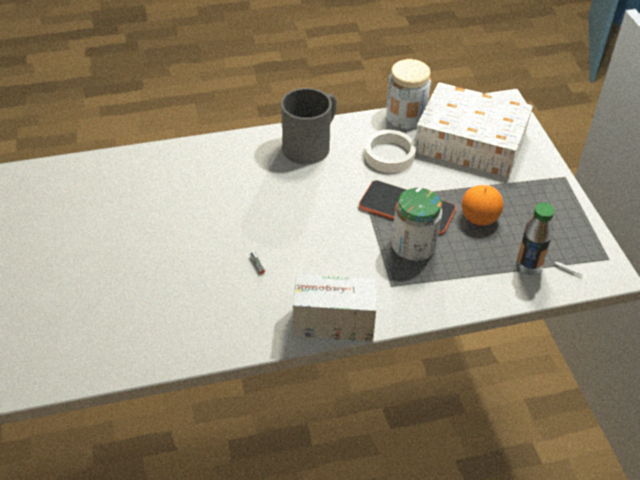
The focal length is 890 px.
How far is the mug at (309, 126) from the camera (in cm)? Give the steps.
Physical span ≈ 13.9 cm
Opposite edges: (309, 88), (309, 164)
Span in pixels = 164 − 88 = 76 px
Depth = focal length × physical span ÷ span in pixels = 890 × 13.9 ÷ 76 = 162.8 cm
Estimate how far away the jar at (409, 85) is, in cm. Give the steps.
Physical span ≈ 12.9 cm
Opposite edges: (405, 128), (412, 60)
Span in pixels = √((412 − 405)² + (128 − 60)²) = 68 px
Depth = focal length × physical span ÷ span in pixels = 890 × 12.9 ÷ 68 = 168.8 cm
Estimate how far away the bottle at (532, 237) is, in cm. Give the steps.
Physical span ≈ 4.2 cm
Opposite edges: (523, 234), (549, 242)
Span in pixels = √((549 − 523)² + (242 − 234)²) = 27 px
Depth = focal length × physical span ÷ span in pixels = 890 × 4.2 ÷ 27 = 138.4 cm
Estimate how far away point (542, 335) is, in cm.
234.1
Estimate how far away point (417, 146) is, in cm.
165.4
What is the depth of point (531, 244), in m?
1.412
